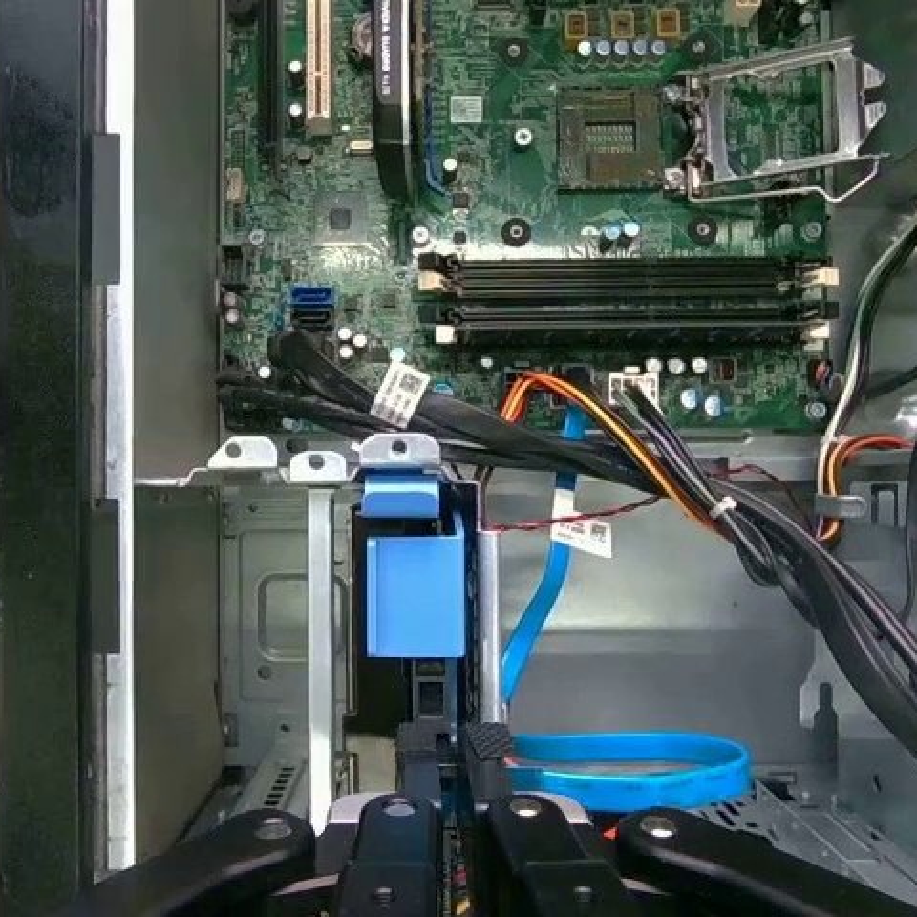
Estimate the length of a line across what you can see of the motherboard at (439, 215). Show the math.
Physical size: about 24.2 cm
Opposite edges: (224, 215), (826, 215)
Size in pixels = 826 - 224 = 602 px
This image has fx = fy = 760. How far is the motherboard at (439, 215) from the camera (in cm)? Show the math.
Distance = focal length * physical size / size in pixels = 760 * 24.2 / 602 = 30.6 cm
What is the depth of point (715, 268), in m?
0.295
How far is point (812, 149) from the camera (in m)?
0.299
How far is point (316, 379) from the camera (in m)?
0.250
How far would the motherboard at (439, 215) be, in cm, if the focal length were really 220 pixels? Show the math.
Distance = focal length * physical size / size in pixels = 220 * 24.2 / 602 = 8.8 cm
